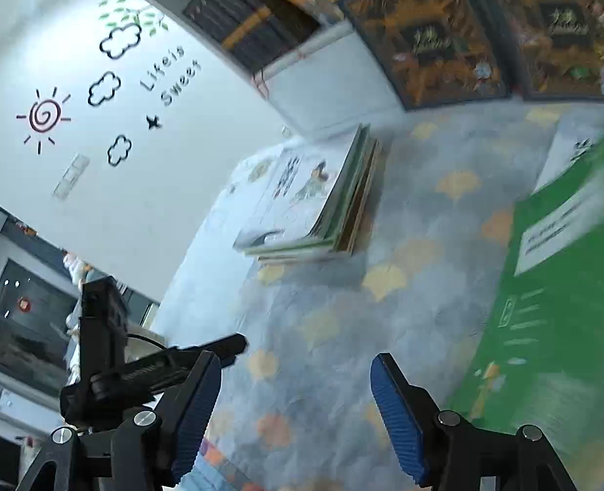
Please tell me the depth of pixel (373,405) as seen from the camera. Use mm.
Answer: The distance from the camera to pixel (373,405) is 246 millimeters.
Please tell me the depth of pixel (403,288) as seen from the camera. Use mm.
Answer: The distance from the camera to pixel (403,288) is 301 millimeters.
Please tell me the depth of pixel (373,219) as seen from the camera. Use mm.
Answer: The distance from the camera to pixel (373,219) is 386 millimeters.
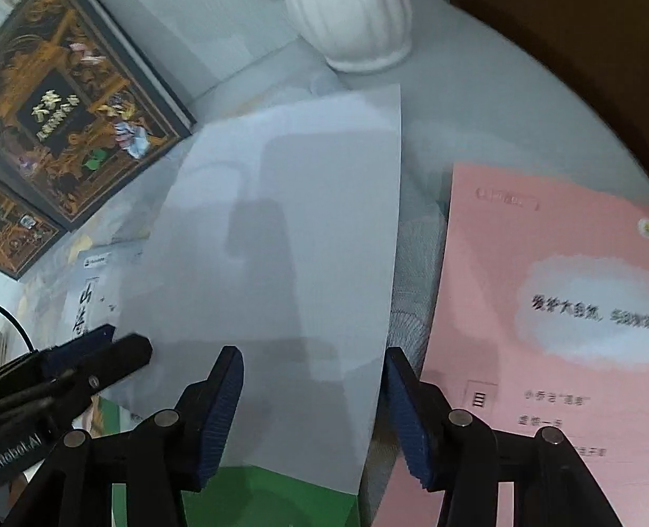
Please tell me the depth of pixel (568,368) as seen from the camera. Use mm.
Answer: The distance from the camera to pixel (568,368) is 105 millimeters.
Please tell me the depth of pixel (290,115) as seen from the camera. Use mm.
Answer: The distance from the camera to pixel (290,115) is 220 millimeters.
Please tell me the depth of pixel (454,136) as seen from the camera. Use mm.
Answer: The distance from the camera to pixel (454,136) is 173 millimeters.
